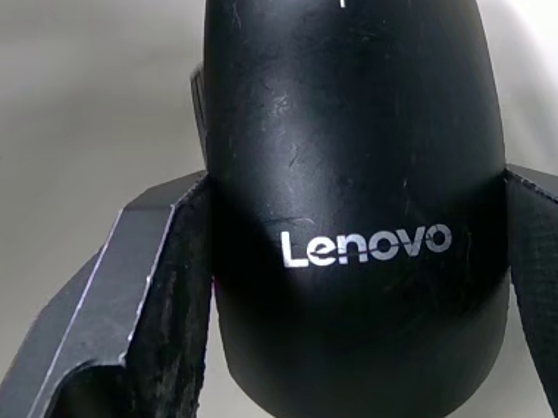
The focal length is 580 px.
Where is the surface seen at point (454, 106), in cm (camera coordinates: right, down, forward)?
(2.9, -1.7, 9.2)

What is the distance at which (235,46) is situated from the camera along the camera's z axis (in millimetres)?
101

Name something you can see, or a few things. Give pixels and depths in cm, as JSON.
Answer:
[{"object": "mouse cover", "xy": [347, 138], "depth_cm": 8.7}]

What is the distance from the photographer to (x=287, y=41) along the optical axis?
96 mm

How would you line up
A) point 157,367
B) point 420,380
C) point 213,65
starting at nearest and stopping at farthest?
point 157,367 < point 420,380 < point 213,65

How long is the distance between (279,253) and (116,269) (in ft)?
0.09

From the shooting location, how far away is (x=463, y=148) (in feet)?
0.29

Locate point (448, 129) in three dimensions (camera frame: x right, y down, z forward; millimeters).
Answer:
(27, -13, 89)

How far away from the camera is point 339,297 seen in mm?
83

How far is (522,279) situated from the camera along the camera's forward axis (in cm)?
8.8

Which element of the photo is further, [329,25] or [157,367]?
[329,25]

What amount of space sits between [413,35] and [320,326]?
0.05 m

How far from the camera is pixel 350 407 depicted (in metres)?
0.09

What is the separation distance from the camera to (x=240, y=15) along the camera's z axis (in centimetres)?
10.3

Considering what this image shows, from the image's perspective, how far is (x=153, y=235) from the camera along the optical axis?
7.0cm

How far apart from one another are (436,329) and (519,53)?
0.397 feet

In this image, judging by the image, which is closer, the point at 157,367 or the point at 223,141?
the point at 157,367
